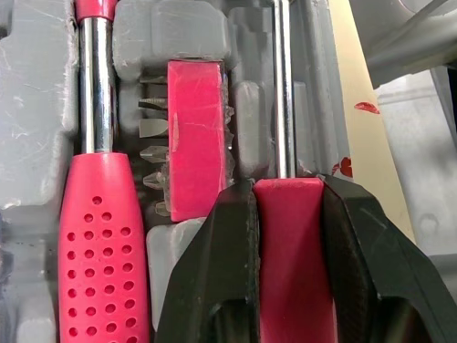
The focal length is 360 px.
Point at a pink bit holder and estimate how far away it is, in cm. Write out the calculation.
Location: (195, 135)
Edges: (193, 61), (199, 217)
Apparent size = √((199 − 193)² + (217 − 61)²) = 156 px
True size ≈ 4.5 cm
Depth = focal length × true size / apparent size = 360 × 4.5 / 156 = 10.4 cm
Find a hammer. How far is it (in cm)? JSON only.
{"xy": [96, 208], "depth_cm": 9.0}
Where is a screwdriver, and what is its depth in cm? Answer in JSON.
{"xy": [285, 244], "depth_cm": 8.7}
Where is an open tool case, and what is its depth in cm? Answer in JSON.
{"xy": [38, 98], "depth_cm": 9.7}
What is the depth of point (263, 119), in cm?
10.8
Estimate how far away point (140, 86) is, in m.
0.105
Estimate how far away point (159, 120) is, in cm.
10.1
